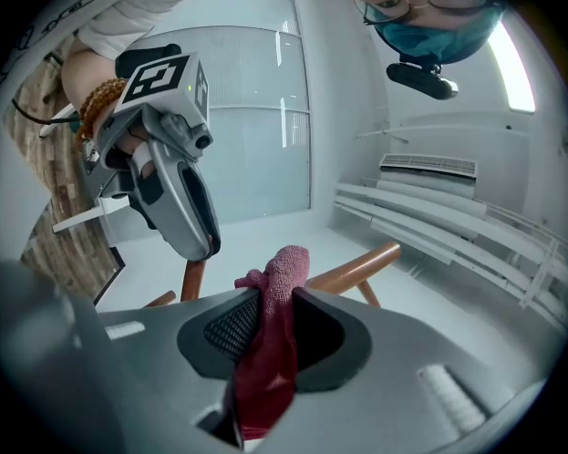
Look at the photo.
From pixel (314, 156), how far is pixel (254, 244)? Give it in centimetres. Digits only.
115
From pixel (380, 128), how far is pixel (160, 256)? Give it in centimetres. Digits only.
320
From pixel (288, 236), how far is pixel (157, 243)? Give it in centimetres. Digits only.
141
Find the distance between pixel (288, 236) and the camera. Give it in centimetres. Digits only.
159
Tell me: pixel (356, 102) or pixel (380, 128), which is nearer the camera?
pixel (356, 102)
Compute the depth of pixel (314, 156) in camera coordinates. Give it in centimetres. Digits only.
138
